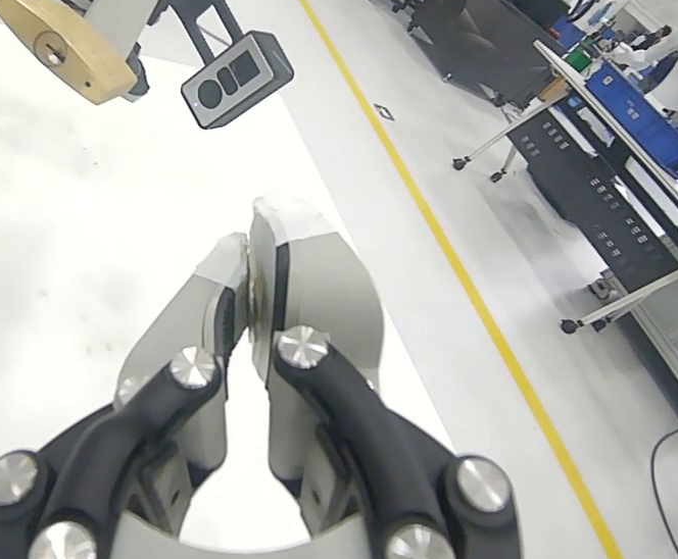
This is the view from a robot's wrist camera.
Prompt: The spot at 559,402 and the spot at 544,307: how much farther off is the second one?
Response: about 0.485 m

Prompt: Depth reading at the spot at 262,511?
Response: about 0.410 m

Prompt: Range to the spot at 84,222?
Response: about 0.438 m

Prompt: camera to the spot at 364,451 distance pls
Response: about 0.077 m

